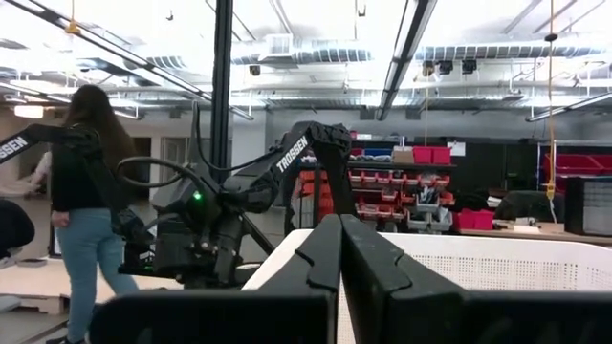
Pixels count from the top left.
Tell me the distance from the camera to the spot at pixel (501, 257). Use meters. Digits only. 0.37
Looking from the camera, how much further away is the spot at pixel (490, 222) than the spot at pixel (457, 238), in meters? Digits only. 1.66
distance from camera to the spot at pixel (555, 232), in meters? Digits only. 1.93
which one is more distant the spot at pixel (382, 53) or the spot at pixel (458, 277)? spot at pixel (382, 53)
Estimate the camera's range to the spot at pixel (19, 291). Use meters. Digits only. 2.14
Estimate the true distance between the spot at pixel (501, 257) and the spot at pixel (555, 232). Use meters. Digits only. 2.07
